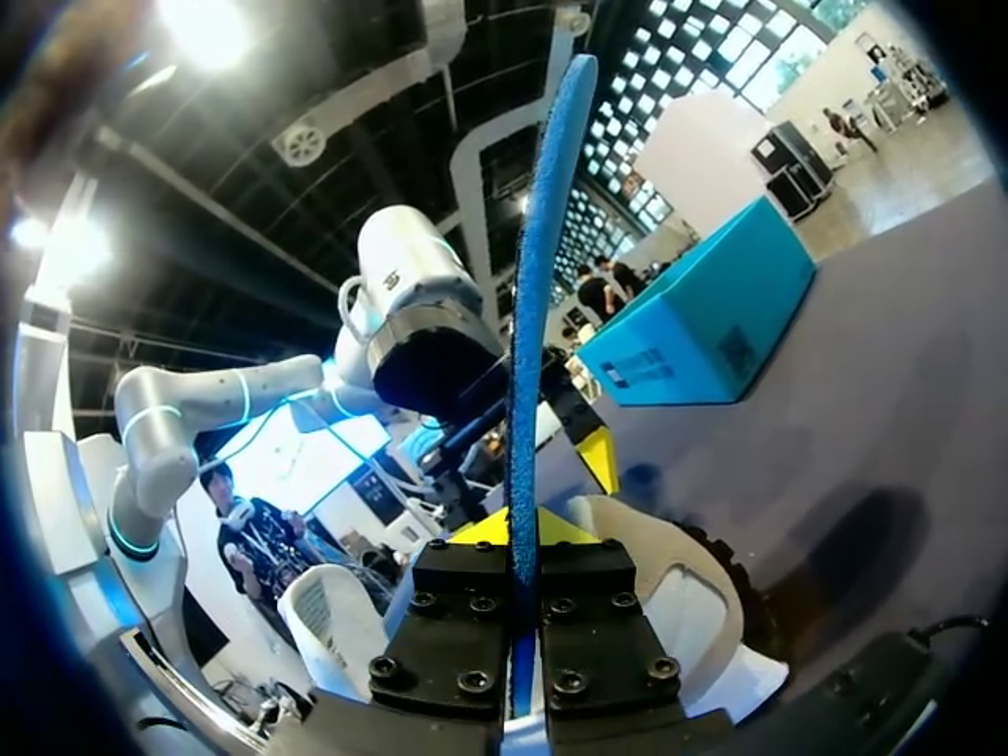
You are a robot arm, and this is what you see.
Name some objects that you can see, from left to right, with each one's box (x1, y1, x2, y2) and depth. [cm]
1. large display screen: [217, 405, 389, 513]; 148.2 cm
2. teal box: [576, 197, 816, 406]; 30.0 cm

